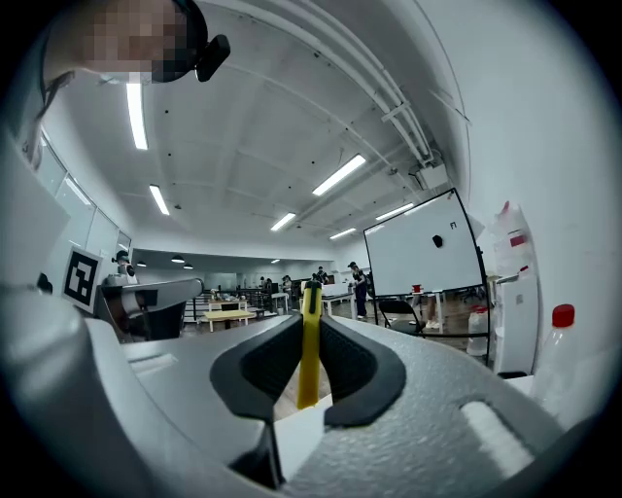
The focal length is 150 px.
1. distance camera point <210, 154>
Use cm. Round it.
Approximately 238 cm.
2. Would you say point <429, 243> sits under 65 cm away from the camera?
No.
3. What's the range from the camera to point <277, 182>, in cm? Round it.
Approximately 353 cm.
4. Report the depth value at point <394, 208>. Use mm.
Approximately 4300 mm.
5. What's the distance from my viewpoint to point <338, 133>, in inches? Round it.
Approximately 91 in.
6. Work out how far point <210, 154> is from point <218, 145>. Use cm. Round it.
Approximately 31 cm.
